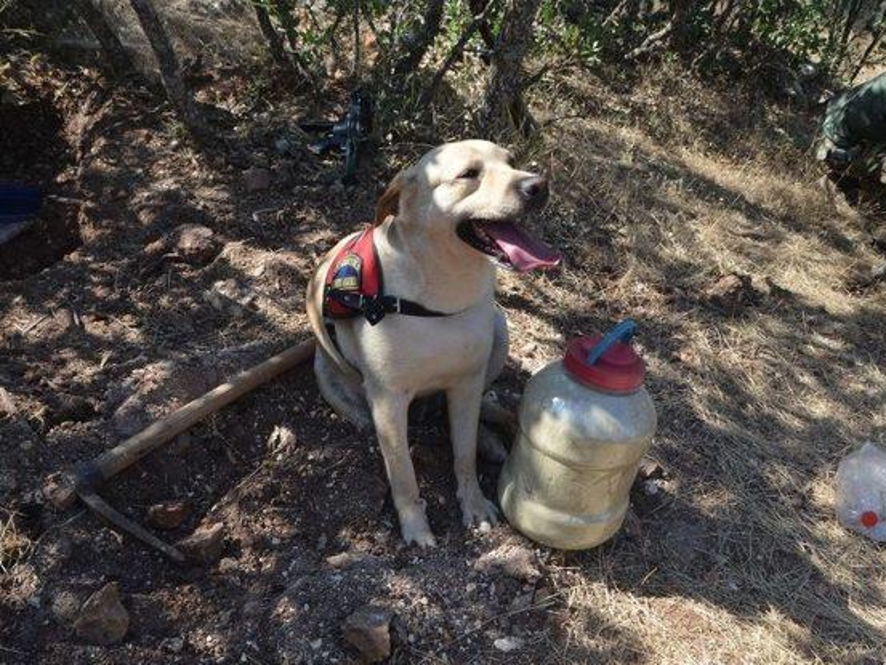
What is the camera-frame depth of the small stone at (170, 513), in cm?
253.3
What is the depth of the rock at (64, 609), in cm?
221.9
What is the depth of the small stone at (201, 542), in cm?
247.3
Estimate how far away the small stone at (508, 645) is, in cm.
238.3
